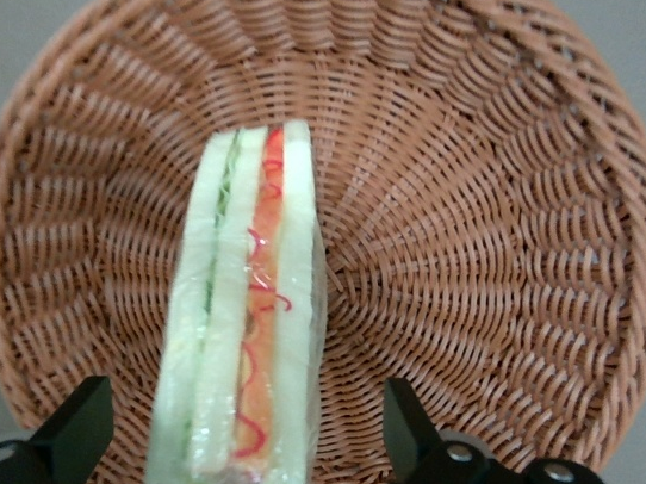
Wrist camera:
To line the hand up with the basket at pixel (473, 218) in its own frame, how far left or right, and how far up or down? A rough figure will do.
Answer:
4 in right and 2 in up
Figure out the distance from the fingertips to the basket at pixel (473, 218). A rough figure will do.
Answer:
5 in
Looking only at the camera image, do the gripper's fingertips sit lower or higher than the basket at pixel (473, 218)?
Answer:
lower
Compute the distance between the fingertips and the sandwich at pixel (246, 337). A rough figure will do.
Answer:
1 in
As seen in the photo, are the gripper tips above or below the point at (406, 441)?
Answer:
above
